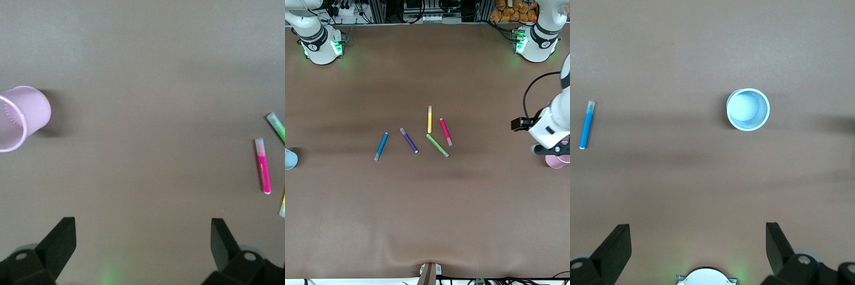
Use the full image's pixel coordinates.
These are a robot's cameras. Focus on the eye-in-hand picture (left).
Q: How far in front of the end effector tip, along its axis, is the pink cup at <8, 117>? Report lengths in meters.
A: 0.261 meters
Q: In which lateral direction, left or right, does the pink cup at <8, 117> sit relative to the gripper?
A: left
